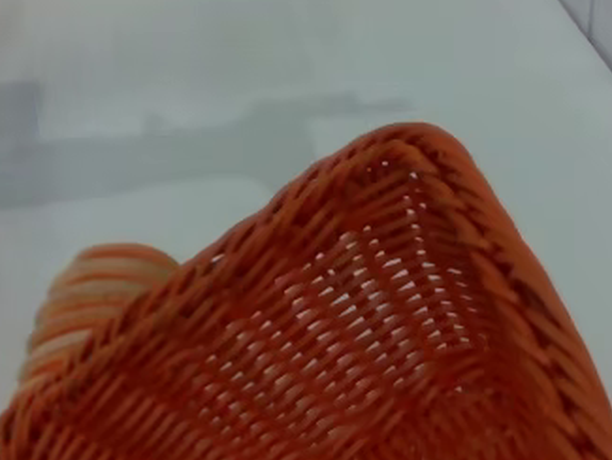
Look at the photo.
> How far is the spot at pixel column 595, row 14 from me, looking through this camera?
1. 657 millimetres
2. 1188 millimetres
1
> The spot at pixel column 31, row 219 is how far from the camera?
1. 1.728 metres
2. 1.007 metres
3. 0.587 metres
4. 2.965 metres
3
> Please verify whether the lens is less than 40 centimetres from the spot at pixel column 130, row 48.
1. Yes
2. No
2
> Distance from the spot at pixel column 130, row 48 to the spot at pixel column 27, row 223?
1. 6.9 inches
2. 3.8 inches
1
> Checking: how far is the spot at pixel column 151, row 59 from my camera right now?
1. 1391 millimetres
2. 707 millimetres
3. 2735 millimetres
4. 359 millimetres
2
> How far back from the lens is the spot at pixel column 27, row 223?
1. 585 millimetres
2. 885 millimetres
1
